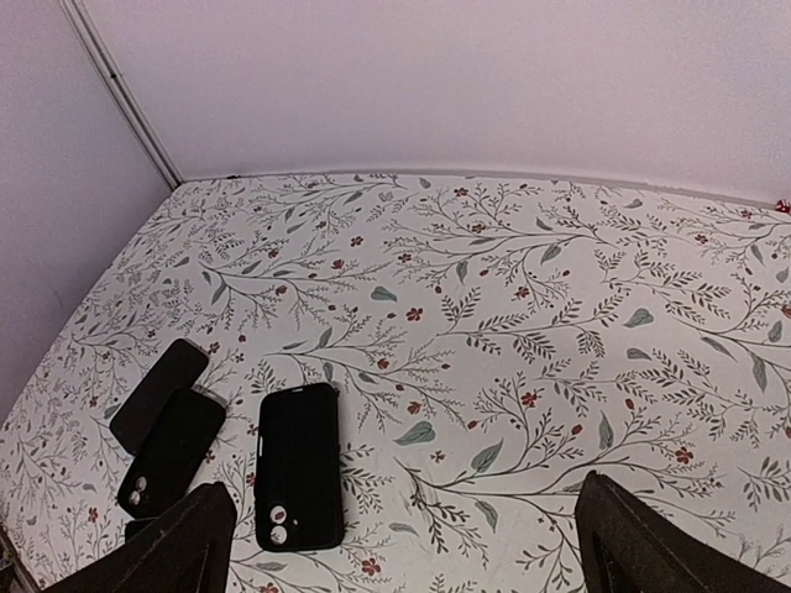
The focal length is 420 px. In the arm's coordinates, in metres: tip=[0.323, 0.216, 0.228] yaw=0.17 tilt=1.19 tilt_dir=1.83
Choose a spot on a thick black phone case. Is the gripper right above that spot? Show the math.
Thick black phone case: at (161, 475)
Where the gripper would land: (478, 569)
Offset right in the image ≈ -0.300 m
Offset up in the image ≈ 0.083 m
Image right, in the arm's axes = (cos(yaw), sin(yaw)) = (cos(0.17), sin(0.17)) = (0.986, 0.169)
Image up, in the arm's axes = (-sin(yaw), cos(yaw)) = (-0.169, 0.986)
Move = offset right × image right + offset up × image up = -0.300 × (0.986, 0.169) + 0.083 × (-0.169, 0.986) = (-0.310, 0.031) m
New position = tip + move = (0.323, 0.216) + (-0.310, 0.031) = (0.013, 0.247) m
Length of the move = √((-0.310)² + 0.031²) = 0.312 m
Lined up (within 0.02 m)? 0.312 ≥ 0.02, so no
